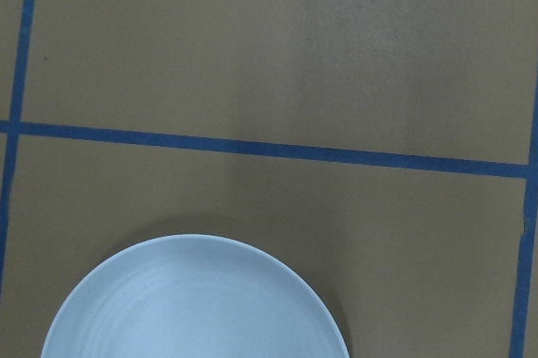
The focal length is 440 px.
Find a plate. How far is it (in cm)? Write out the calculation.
Location: (192, 338)
Opposite edges: (46, 338), (342, 338)
Size in pixels = 342 - 46 = 296 px
True size ≈ 21.8 cm
Distance from the camera = focal length · true size / size in pixels = 440 · 21.8 / 296 = 32.4 cm
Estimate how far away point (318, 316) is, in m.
0.313
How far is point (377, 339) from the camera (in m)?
0.330
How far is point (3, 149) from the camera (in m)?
0.353
